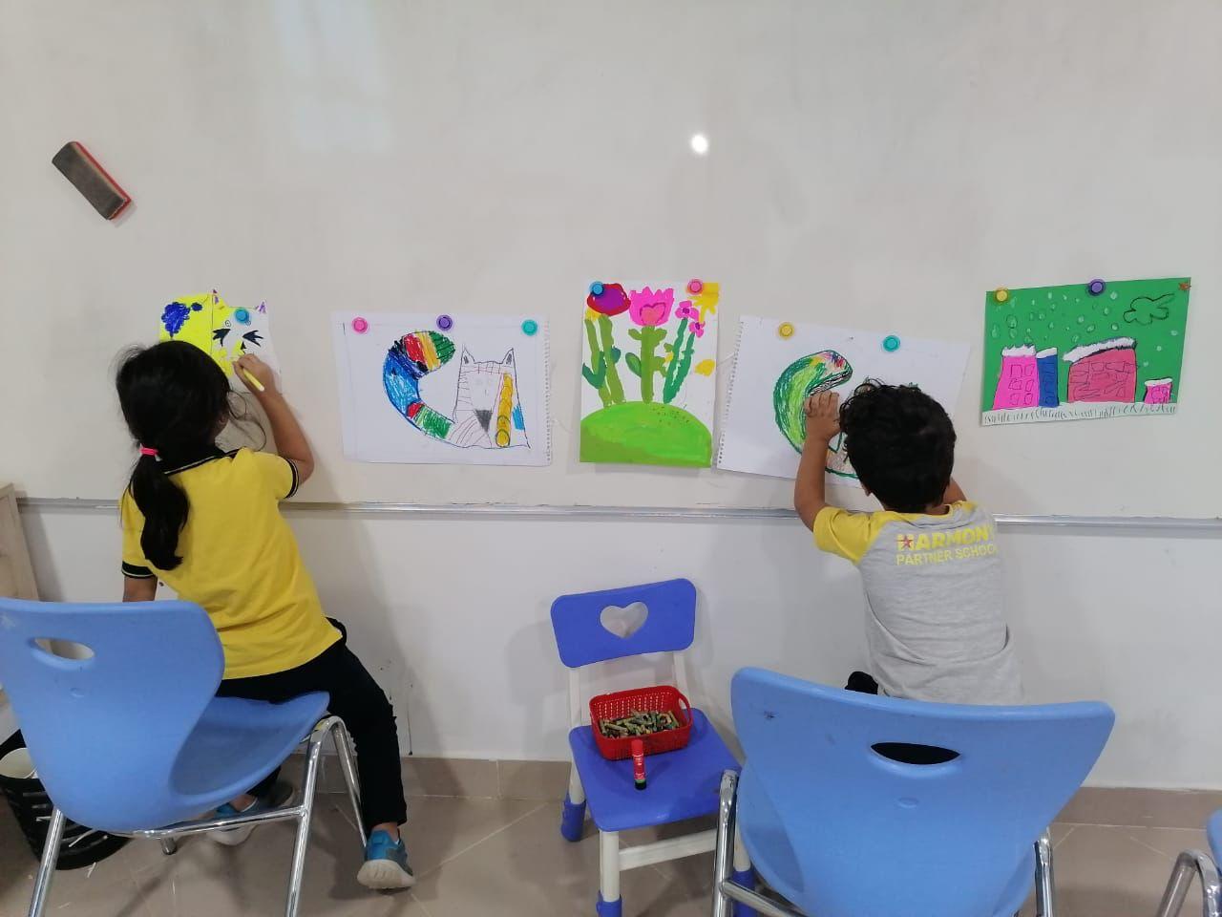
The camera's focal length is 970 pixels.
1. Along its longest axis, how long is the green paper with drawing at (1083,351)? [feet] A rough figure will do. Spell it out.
One foot.
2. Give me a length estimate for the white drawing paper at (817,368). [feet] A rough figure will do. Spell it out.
One foot.
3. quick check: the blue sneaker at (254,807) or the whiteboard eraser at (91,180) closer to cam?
The whiteboard eraser.
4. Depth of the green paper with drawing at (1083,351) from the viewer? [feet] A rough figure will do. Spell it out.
Four feet.
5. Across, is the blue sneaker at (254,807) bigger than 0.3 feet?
No.
